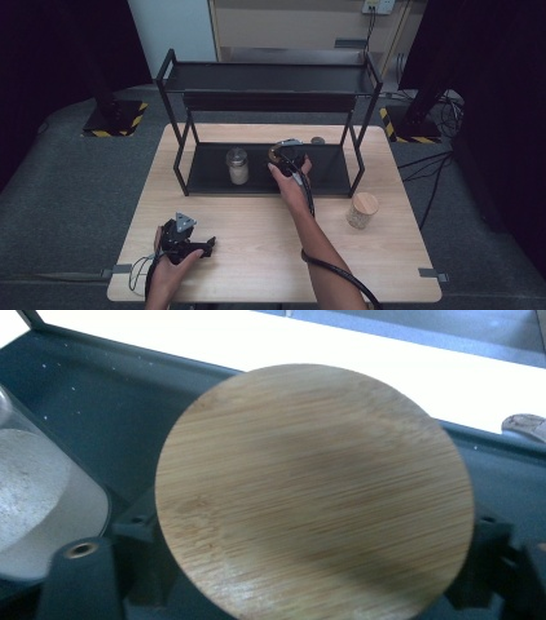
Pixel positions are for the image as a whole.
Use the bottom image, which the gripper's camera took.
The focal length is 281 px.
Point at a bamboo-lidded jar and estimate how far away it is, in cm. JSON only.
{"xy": [315, 489], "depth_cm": 5.2}
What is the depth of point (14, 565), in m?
0.12
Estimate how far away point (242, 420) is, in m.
0.06
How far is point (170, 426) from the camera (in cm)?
18.2
